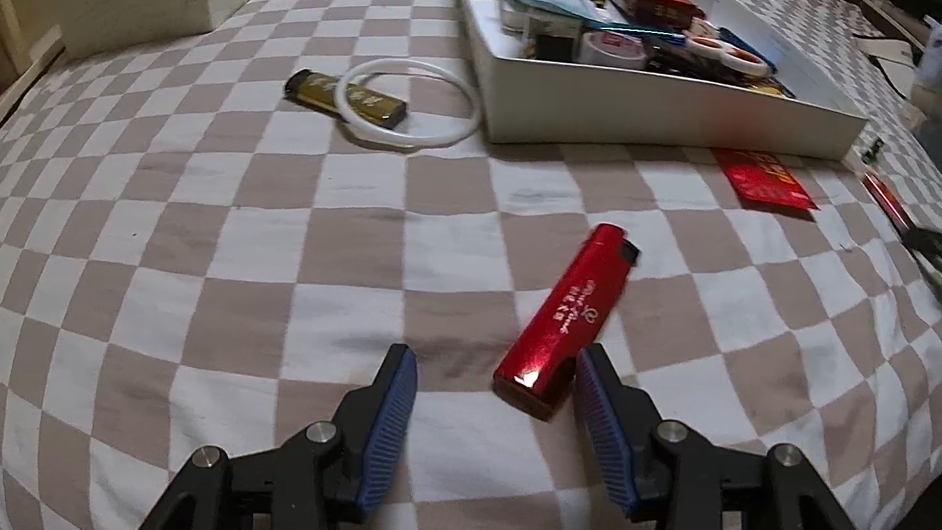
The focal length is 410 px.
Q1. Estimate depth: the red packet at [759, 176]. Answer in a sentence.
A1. From the lens, the red packet at [759, 176] is about 20.2 cm away.

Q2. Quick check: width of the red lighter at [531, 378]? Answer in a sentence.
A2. A grasp on the red lighter at [531, 378] requires a jaw opening of about 2.1 cm.

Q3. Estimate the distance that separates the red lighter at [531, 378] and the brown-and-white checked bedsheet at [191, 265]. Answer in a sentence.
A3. The red lighter at [531, 378] and the brown-and-white checked bedsheet at [191, 265] are 13.5 cm apart.

